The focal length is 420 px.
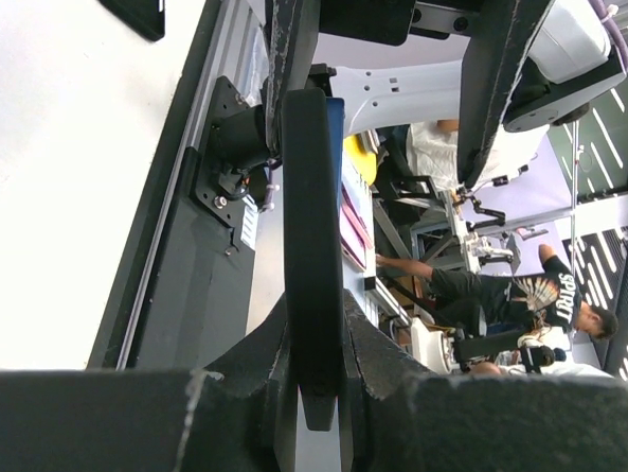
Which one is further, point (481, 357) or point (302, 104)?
point (481, 357)

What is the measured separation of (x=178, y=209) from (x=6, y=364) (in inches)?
7.79

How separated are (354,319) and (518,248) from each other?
13.939 ft

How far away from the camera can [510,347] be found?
1053mm

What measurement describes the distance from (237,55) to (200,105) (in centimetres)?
15.4

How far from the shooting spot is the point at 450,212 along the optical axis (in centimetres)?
304.6

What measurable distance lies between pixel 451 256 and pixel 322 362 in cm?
366.7

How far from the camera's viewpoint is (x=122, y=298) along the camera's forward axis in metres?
0.33

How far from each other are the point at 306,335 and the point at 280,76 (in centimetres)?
8.3

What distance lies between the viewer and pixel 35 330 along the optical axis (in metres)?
0.26

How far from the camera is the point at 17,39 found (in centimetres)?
30.1

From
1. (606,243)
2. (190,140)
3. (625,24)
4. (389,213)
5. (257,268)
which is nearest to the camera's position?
(190,140)

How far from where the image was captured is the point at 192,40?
50.3 cm

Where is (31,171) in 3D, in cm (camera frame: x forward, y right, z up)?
(28.6, -19.3, 4.4)

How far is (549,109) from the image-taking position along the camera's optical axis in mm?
431

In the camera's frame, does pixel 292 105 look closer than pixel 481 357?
Yes

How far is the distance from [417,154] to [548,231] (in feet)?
9.07

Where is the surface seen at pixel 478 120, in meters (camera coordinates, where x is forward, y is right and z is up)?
(0.128, 0.051, 0.036)

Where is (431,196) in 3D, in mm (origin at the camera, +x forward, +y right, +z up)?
(2046, 580, 193)

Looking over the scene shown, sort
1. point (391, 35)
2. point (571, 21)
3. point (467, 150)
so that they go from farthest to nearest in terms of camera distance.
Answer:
1. point (571, 21)
2. point (391, 35)
3. point (467, 150)

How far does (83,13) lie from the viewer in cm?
36.0

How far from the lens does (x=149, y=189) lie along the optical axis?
1.259ft
